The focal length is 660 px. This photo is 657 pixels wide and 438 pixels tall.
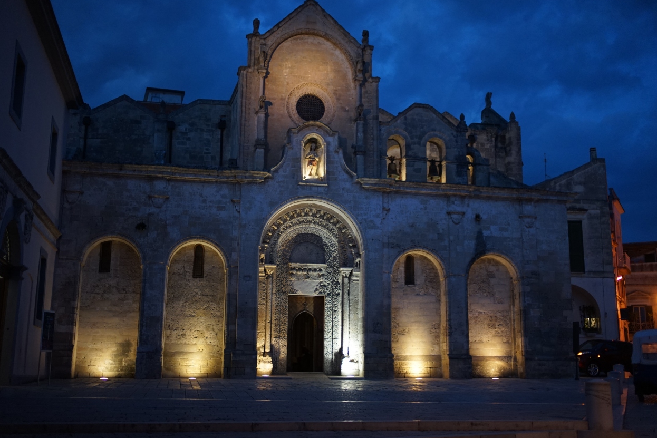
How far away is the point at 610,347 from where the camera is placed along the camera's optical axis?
27013 mm

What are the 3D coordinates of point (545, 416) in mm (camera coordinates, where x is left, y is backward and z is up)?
(-4275, -12972, -3885)

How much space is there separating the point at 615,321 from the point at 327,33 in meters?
21.7

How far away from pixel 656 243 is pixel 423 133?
27115 millimetres

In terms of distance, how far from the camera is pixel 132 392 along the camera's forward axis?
1573 centimetres

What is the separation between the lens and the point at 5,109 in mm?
15027

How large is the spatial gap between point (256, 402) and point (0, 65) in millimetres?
9248

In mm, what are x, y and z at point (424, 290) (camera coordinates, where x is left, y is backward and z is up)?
(-3839, -26382, -2855)

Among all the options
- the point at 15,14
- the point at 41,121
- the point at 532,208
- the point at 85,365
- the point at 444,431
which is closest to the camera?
the point at 444,431

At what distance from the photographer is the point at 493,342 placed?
26508 millimetres

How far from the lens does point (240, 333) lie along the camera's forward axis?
77.3ft

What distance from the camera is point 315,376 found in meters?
24.5

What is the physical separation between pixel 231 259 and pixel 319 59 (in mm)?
9266

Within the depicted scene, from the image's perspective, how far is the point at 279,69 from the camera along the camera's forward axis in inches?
1059

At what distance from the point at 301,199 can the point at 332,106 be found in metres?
4.62

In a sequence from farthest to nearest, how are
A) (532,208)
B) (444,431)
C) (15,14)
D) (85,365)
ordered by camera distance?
(532,208) → (85,365) → (15,14) → (444,431)

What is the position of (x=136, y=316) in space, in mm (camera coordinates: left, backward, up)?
(6896, -23622, -3509)

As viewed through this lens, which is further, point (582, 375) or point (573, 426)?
point (582, 375)

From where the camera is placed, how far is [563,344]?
26316mm

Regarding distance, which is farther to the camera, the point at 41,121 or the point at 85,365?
the point at 85,365

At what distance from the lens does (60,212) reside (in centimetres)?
2324

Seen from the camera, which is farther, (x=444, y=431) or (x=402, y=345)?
(x=402, y=345)

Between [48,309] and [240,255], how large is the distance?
672 cm
